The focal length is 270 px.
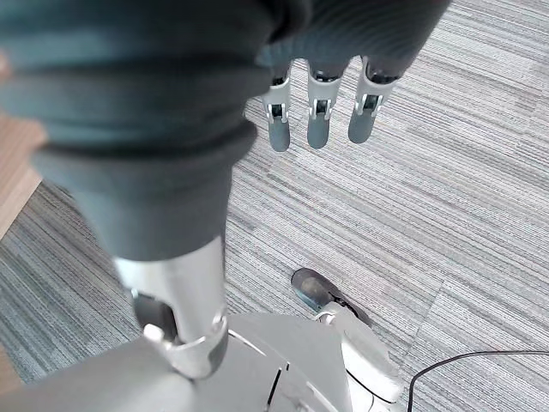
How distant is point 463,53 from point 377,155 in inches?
13.24

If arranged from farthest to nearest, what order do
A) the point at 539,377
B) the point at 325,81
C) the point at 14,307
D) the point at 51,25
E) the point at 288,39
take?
the point at 14,307 > the point at 539,377 > the point at 325,81 > the point at 288,39 > the point at 51,25

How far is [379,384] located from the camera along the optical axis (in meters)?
0.329

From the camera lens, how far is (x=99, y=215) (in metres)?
0.057

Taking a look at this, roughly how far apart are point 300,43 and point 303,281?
0.528 meters

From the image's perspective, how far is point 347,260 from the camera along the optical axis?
0.595 meters

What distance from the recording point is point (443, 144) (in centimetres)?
61.7

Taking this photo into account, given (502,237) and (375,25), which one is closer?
(375,25)

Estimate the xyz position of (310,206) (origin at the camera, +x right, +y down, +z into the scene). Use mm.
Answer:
(114, -30, 633)

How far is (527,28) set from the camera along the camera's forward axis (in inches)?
25.27

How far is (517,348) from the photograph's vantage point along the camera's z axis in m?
0.518

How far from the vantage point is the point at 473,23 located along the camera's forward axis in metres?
0.666

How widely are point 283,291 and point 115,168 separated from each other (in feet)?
1.913

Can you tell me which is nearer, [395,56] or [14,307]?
[395,56]

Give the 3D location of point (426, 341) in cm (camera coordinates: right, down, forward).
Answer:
(33.0, 24.4, 54.4)

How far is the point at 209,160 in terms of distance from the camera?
0.184 feet

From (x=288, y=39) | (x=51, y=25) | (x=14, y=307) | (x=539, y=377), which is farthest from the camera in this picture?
(x=14, y=307)

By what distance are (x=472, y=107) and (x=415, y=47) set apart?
2.393ft

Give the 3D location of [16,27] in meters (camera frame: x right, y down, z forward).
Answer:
(-0.037, -0.029, 0.040)

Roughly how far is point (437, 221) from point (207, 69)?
0.663 meters

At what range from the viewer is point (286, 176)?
2.156ft

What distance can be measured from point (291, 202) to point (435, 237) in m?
0.315

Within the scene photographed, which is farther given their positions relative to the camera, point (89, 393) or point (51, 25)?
point (89, 393)
